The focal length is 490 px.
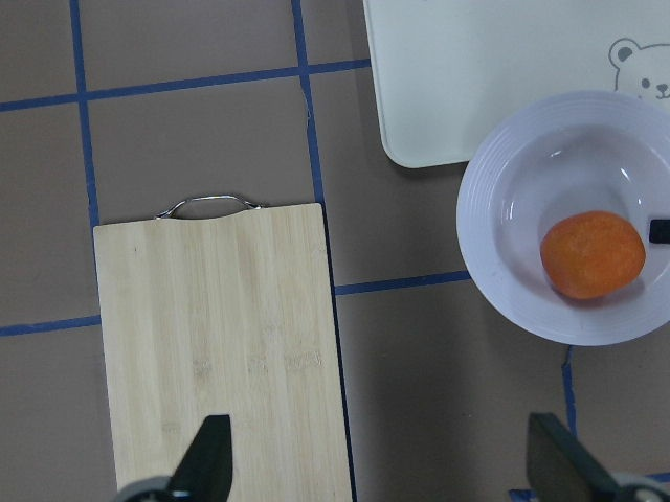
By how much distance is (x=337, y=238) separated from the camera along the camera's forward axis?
1.695ft

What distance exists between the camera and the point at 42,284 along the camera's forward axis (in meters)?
0.518

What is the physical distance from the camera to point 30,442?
51.6 cm

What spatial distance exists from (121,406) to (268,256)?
0.219 m

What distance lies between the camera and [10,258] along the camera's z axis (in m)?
0.519

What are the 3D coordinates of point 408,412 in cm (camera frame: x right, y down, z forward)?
(7.5, 16.9, 51.3)

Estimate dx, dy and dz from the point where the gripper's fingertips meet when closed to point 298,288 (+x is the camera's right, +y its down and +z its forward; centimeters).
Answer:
(-5.3, -2.1, 34.1)

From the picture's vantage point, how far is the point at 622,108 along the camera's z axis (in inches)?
17.53

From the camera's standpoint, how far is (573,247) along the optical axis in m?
0.420

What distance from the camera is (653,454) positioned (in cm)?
50.7

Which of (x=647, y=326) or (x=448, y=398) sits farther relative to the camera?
(x=448, y=398)

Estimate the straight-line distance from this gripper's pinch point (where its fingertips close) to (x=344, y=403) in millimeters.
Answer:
367

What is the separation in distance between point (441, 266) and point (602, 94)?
220 millimetres

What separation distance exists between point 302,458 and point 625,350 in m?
0.355

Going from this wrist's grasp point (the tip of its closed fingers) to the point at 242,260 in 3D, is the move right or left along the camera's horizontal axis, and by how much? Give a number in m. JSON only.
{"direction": "left", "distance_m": 0.112}

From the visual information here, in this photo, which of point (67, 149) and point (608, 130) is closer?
point (608, 130)

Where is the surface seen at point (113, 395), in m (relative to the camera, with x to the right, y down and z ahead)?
(-0.234, 0.149, 0.506)

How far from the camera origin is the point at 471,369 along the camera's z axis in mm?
512

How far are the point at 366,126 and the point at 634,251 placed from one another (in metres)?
0.280

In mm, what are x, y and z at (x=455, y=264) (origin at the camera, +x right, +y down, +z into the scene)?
(125, 12, 515)

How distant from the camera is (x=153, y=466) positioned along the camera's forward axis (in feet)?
1.650

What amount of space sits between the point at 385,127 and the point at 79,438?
1.526 ft

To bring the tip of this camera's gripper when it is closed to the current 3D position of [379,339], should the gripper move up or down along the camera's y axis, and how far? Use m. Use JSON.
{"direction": "down", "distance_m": 0.034}

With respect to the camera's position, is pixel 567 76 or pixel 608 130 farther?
pixel 567 76

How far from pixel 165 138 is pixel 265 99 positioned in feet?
0.374
